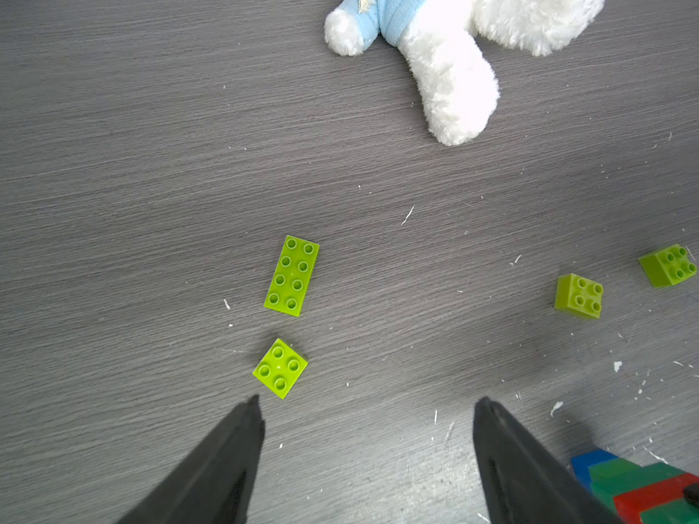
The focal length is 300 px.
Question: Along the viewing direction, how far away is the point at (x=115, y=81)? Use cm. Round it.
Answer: 31 centimeters

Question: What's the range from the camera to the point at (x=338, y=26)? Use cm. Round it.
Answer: 30 centimeters

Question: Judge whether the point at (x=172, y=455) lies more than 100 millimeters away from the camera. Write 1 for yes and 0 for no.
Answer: 1

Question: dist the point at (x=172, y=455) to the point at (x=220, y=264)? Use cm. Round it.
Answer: 14 centimeters

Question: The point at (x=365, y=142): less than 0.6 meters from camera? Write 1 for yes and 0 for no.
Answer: 1

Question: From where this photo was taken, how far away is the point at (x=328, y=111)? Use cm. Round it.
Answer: 32 centimeters

